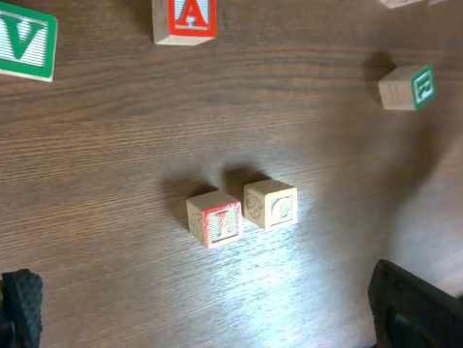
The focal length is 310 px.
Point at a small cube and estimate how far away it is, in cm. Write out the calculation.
Location: (212, 208)
Endpoints: (212, 192), (218, 246)
Size in the image = √((218 − 212)² + (246 − 192)²) = 54 px
Physical size ≈ 4.0 cm
Depth = focal length × physical size ÷ size in the image = 310 × 4.0 ÷ 54 = 23.0 cm
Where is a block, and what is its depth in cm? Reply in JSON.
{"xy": [19, 28], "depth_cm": 14.9}
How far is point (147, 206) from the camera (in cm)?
22.6
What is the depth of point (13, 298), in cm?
7.6
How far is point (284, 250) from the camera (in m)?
0.29
